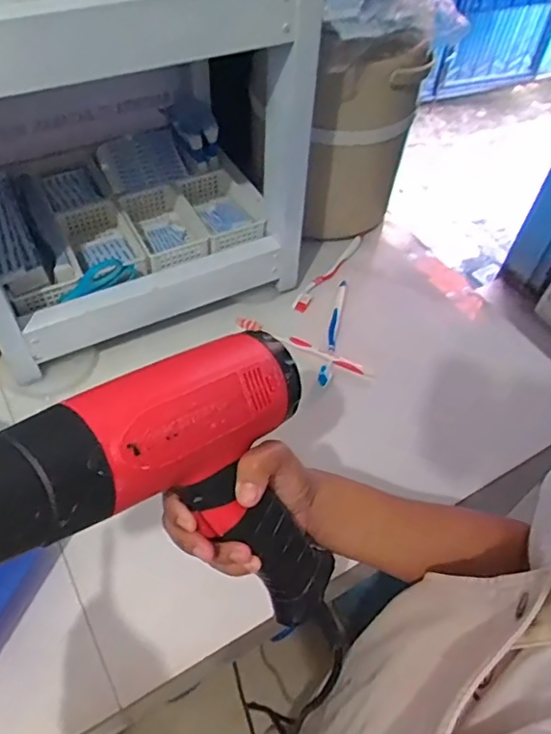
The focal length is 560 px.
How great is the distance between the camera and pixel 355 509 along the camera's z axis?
423 mm

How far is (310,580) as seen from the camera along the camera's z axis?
0.387 meters

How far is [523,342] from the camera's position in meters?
0.770

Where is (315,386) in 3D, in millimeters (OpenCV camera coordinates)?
(47, 23, 661)

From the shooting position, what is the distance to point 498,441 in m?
0.670

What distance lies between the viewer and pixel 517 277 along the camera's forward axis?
2.366m

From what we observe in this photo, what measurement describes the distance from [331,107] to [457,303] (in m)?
0.316

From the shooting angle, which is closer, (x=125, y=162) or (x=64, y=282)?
(x=64, y=282)

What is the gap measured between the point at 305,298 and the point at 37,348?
0.339 m

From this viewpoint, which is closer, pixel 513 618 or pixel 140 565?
pixel 513 618

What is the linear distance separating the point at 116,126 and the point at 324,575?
69.8 cm

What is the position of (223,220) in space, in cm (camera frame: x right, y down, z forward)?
(-6.5, -18.7, 71.3)

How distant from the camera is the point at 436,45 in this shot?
711mm

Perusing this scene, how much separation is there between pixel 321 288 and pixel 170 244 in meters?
0.210

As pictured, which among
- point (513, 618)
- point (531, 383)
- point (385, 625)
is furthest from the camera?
point (531, 383)

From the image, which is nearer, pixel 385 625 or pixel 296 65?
pixel 385 625

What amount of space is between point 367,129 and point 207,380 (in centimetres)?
51.7

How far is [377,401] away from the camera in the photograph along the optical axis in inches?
26.74

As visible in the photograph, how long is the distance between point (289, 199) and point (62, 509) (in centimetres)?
46.6

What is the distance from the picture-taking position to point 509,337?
775mm

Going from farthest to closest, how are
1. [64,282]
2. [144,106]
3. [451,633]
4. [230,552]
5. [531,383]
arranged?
[144,106] > [531,383] > [64,282] > [230,552] > [451,633]

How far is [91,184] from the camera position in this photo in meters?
0.726

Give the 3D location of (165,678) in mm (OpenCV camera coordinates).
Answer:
(-93, 263, 474)
